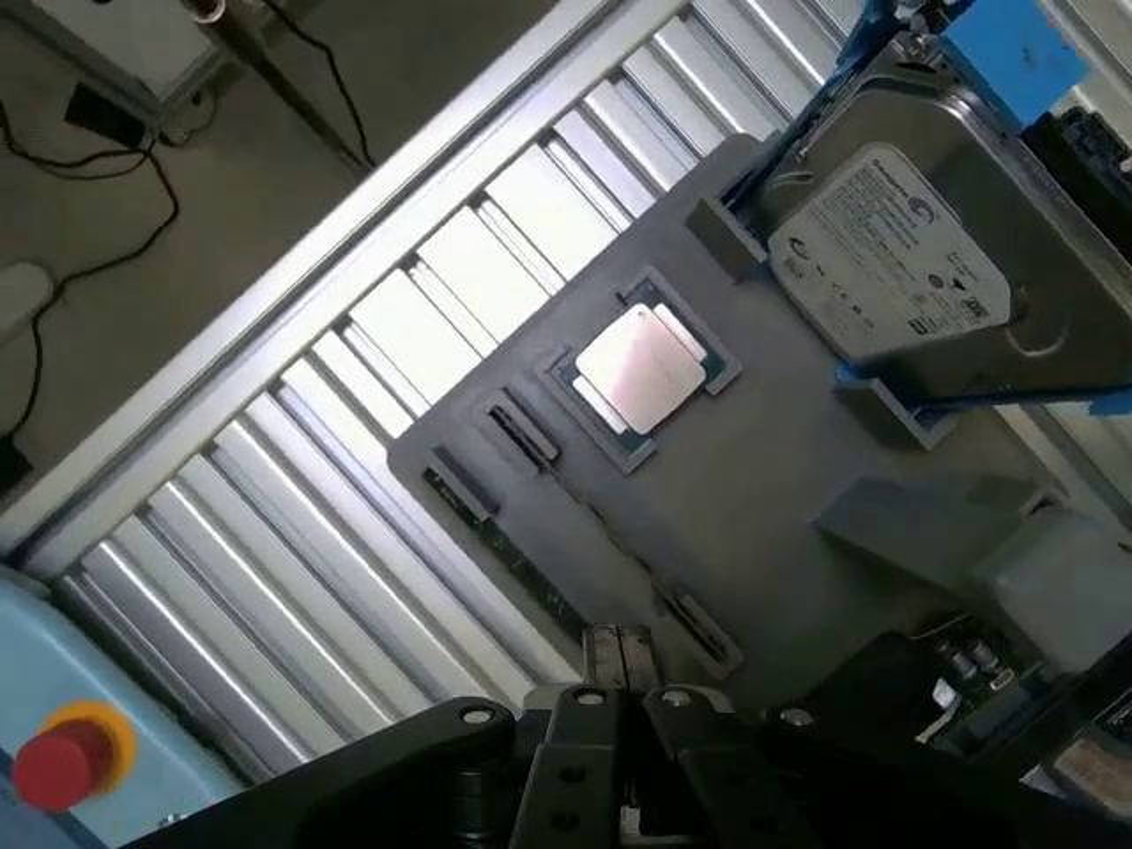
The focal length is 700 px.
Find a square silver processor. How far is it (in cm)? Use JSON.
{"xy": [639, 363], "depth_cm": 27.8}
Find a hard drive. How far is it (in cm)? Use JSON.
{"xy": [917, 230], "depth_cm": 18.5}
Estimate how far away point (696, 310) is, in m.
0.291
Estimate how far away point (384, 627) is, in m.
0.307
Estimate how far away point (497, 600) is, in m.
0.302
